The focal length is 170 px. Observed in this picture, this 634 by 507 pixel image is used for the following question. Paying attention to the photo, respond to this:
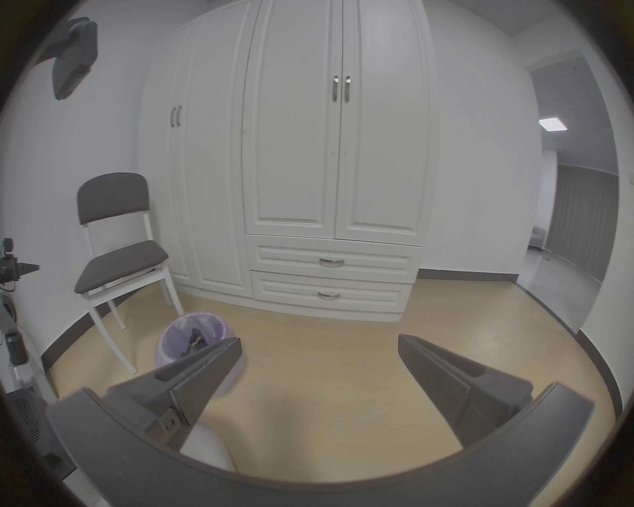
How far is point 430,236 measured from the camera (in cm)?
115.0

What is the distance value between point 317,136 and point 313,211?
0.959ft

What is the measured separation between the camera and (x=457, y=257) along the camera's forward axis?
1183 millimetres

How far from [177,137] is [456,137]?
5.668ft

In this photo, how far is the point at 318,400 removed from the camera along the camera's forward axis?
486 mm

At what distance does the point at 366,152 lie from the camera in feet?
1.868

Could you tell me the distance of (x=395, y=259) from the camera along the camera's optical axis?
70.6 centimetres

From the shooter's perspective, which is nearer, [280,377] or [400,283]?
[280,377]

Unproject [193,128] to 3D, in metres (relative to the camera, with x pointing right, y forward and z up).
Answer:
(-0.581, 0.578, 0.591)

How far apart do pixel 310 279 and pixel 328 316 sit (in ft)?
0.813

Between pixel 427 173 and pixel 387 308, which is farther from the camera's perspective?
pixel 387 308

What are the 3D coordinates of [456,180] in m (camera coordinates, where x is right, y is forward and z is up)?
(1.018, 0.967, 0.533)

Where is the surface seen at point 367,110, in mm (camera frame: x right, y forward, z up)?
(190, 505, 533)

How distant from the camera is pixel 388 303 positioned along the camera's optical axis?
0.797m

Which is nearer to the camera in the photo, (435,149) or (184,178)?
(435,149)

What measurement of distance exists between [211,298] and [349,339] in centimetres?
85.4

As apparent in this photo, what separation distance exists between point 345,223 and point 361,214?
72mm

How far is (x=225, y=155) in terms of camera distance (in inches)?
24.49

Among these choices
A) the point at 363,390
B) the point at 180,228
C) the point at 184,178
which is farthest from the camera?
the point at 180,228

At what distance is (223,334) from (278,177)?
1.969 ft

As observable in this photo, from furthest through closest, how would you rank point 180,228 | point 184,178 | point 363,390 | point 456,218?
1. point 456,218
2. point 180,228
3. point 184,178
4. point 363,390

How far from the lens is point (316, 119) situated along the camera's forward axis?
54.2 centimetres

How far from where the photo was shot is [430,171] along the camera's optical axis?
0.556 meters
